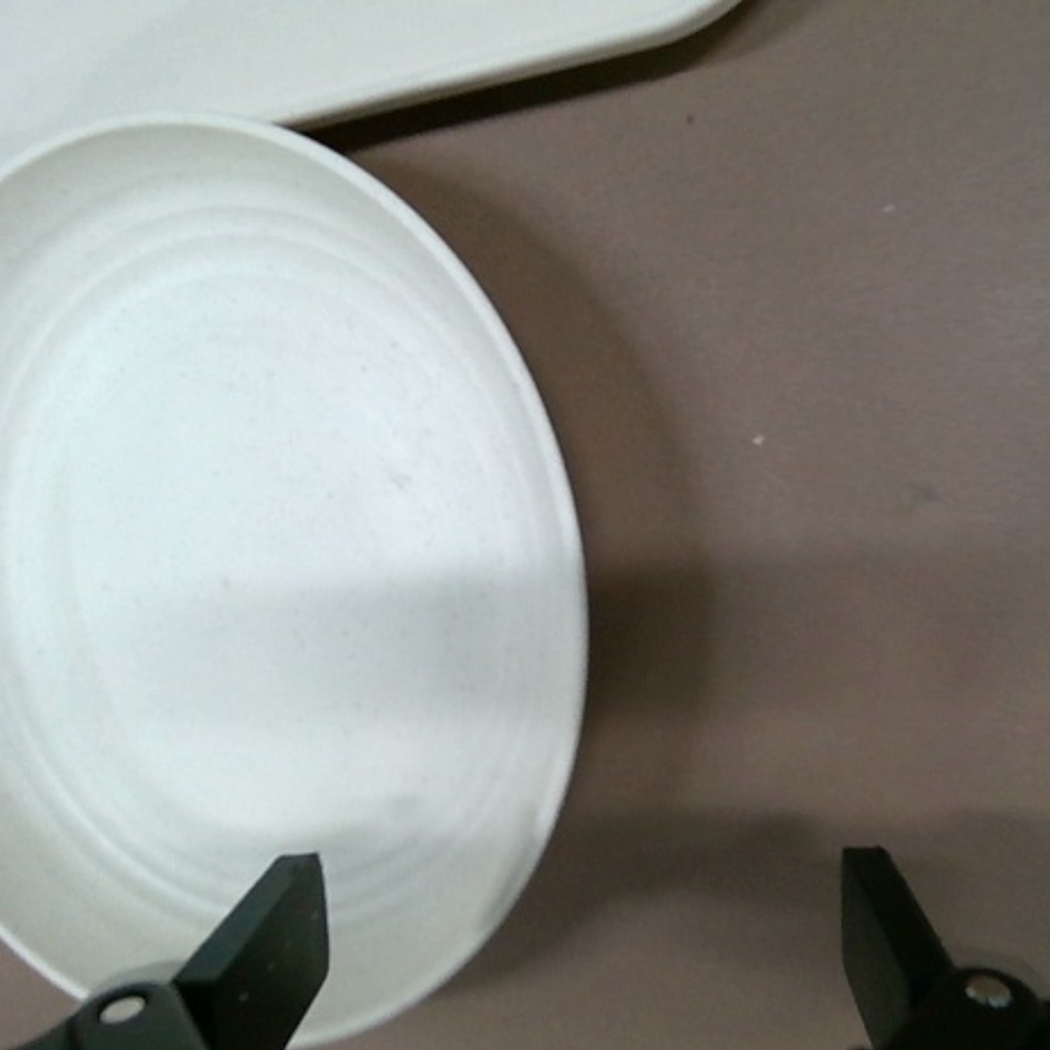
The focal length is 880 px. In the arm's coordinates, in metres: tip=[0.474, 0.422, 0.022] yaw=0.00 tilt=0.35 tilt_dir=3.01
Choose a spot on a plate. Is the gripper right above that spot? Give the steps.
Plate: at (246, 549)
Where the gripper would land: (624, 826)
Error right in the picture ≈ -0.092 m
Error up in the picture ≈ 0.058 m
Picture right, in the arm's axes = (cos(yaw), sin(yaw)) = (cos(0.00), sin(0.00)) = (1.000, 0.000)
Picture up, in the arm's axes = (-sin(yaw), cos(yaw)) = (0.000, 1.000)
Move = error right · picture right + error up · picture up = -0.092 · (1.000, 0.000) + 0.058 · (0.000, 1.000) = (-0.092, 0.058) m
Goal = tip + move = (0.474, 0.422) + (-0.092, 0.058) = (0.382, 0.480) m
Distance to move = √((-0.092)² + 0.058²) = 0.109 m
Lined up (within 0.02 m)? 0.109 ≥ 0.02, so no
